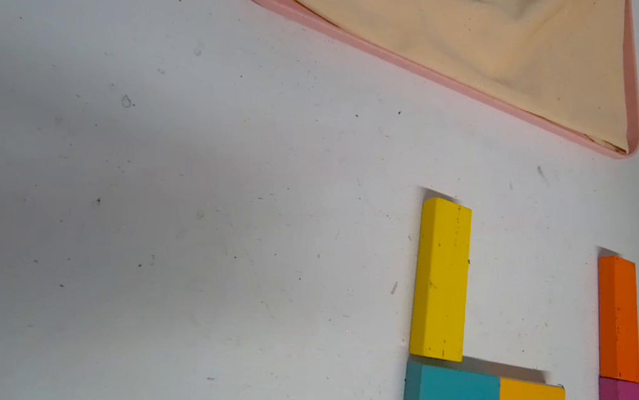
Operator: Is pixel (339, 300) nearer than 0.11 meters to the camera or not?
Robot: no
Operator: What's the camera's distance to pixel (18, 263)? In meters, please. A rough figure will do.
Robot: approximately 0.18 meters
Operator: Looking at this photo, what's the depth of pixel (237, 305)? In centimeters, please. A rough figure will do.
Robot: approximately 21 centimeters
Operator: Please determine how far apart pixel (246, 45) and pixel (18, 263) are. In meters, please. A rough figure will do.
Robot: approximately 0.15 meters
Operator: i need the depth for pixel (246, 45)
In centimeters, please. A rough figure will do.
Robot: approximately 24 centimeters
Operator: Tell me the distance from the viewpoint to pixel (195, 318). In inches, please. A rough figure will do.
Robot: approximately 8 inches
